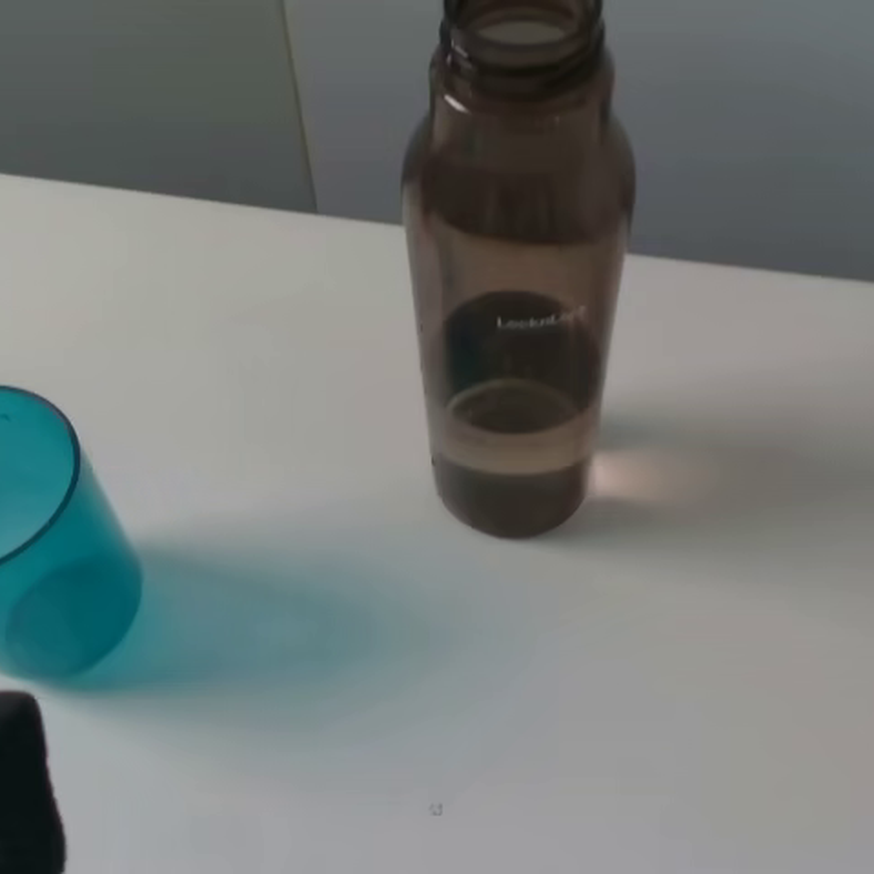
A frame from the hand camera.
what correction lines the end effector up with the bottle at (518,173)? horizontal and vertical right: 0.9 in / up: 1.0 in
From the tips of the fingers, how far forward along the approach axis is the bottle at (518,173)? about 8.1 in
